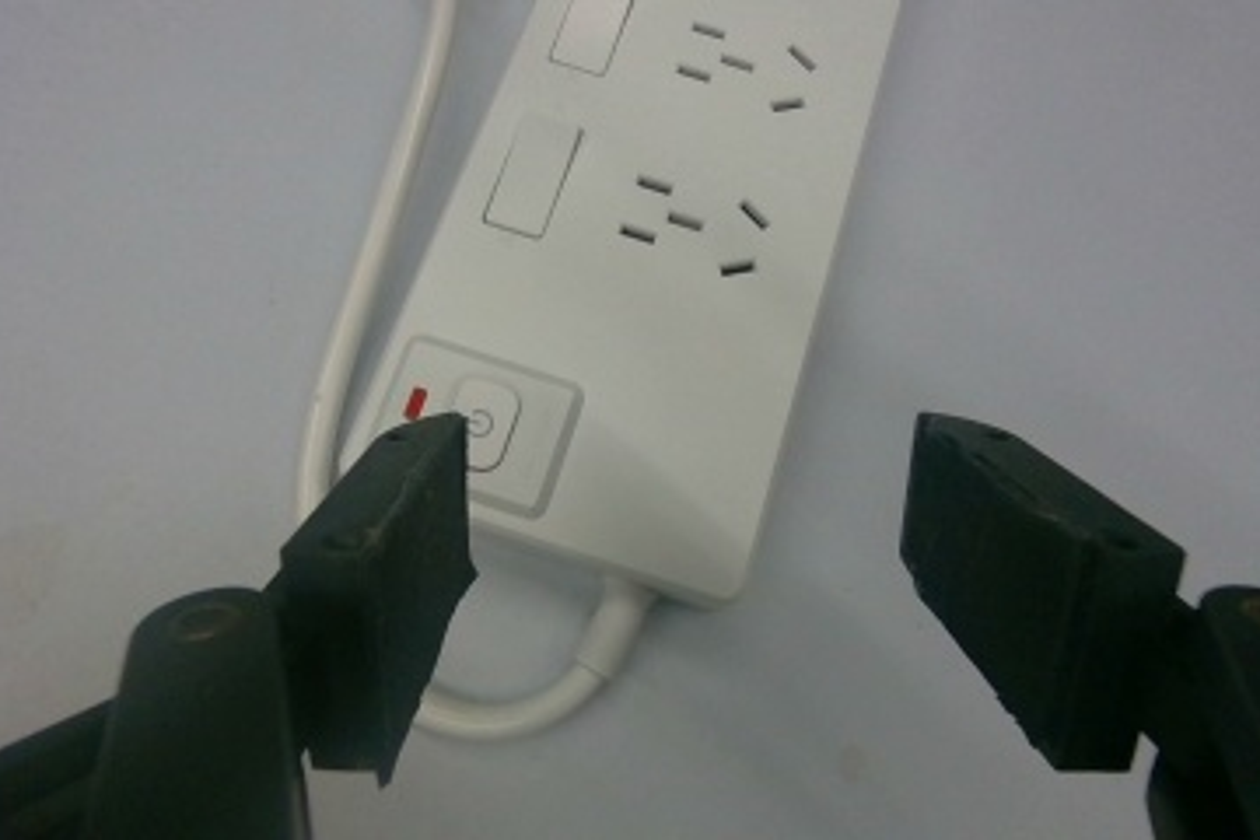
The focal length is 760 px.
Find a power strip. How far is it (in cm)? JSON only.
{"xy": [607, 323], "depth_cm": 16.1}
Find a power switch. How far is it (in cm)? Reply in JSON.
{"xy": [488, 400], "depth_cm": 15.3}
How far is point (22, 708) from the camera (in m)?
0.161
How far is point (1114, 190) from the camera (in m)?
0.203
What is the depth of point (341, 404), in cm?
17.2
